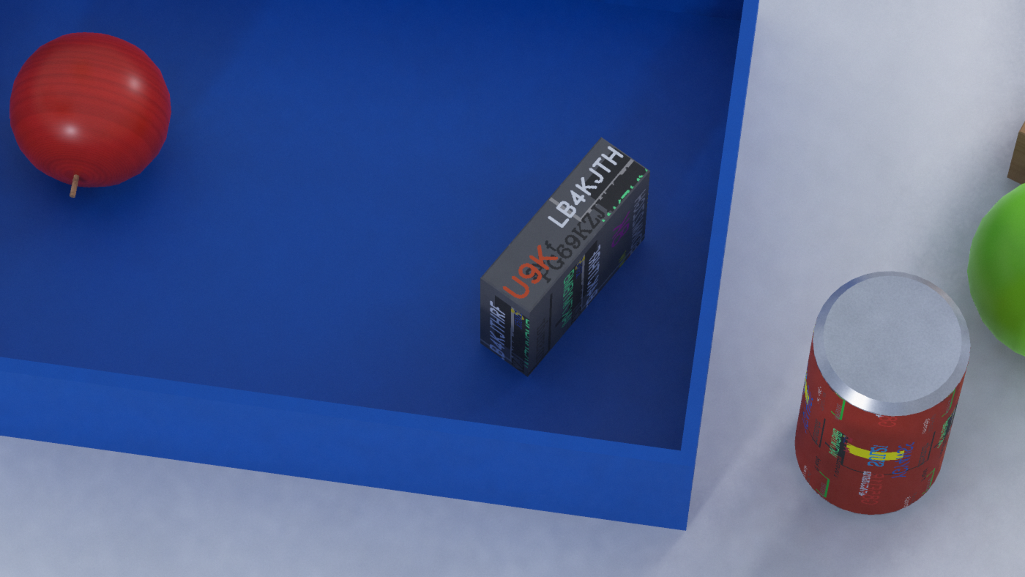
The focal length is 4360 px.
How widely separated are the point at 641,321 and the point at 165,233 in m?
0.219

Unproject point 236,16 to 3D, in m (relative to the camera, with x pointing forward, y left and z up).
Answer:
(2.020, 0.128, 0.126)

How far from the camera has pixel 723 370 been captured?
76.85 inches

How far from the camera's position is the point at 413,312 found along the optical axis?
1959 millimetres

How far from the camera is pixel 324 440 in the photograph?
188.5cm

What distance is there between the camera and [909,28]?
2.024 m

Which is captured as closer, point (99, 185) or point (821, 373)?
point (821, 373)

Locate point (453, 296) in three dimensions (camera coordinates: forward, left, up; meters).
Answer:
(1.962, 0.026, -0.004)

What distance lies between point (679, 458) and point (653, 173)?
184mm

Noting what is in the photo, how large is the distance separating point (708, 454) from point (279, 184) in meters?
0.233

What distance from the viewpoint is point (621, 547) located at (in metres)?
1.917

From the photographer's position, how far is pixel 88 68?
192.8 centimetres

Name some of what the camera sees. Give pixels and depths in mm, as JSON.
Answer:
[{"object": "can", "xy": [881, 392], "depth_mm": 1816}]

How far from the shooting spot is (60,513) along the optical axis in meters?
1.921

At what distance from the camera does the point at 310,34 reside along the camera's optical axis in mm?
2017

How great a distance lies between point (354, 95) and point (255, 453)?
0.190m

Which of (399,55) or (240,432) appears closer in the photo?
(240,432)
